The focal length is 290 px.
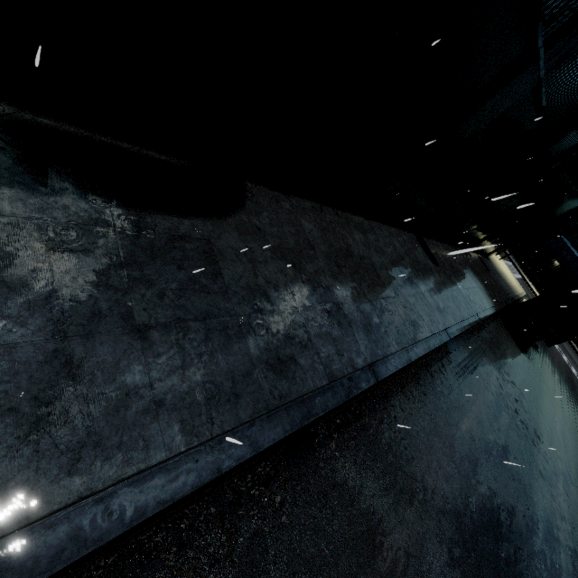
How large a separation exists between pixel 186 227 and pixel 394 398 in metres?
5.01

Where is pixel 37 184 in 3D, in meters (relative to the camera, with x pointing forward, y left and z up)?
(2.98, 2.60, 1.08)

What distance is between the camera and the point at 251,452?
120 inches

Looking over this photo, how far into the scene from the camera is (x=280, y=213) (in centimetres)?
592

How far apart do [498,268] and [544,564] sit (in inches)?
1083

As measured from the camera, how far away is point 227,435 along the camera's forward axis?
296cm

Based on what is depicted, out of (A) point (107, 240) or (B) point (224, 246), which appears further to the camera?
(B) point (224, 246)

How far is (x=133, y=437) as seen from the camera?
246 cm

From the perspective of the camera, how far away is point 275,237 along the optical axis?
536 centimetres

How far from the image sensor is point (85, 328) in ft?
8.62

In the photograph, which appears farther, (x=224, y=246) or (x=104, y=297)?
(x=224, y=246)

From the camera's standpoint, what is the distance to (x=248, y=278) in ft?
14.3

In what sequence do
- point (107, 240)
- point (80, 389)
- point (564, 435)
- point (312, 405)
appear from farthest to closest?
point (564, 435) → point (312, 405) → point (107, 240) → point (80, 389)

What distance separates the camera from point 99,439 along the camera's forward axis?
2.31 meters

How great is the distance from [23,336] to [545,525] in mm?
11649

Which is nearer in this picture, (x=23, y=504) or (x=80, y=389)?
(x=23, y=504)

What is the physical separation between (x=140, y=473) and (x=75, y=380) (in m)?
0.93

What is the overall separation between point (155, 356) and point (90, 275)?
40.8 inches

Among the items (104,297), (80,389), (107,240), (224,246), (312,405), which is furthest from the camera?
(224,246)

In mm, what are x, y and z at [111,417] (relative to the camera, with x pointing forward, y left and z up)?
(2430, 1492, -1082)

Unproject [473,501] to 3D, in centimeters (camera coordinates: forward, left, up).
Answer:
(585, -374, -430)

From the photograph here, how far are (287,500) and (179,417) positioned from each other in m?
1.70

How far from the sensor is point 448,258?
14.7 meters
